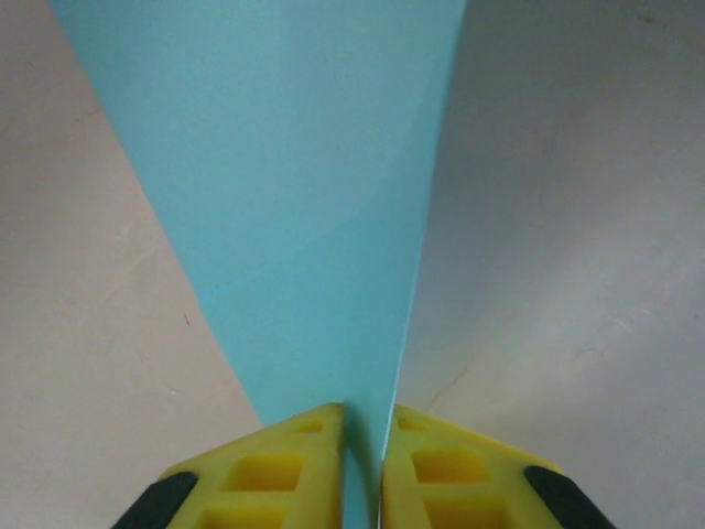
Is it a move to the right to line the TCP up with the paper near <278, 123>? no
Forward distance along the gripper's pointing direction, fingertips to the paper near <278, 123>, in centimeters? 3.1 cm
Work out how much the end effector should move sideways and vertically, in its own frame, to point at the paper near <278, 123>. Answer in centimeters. left: 1.9 cm / up: 5.8 cm
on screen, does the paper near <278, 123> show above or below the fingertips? above
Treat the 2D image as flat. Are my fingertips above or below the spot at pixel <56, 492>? above
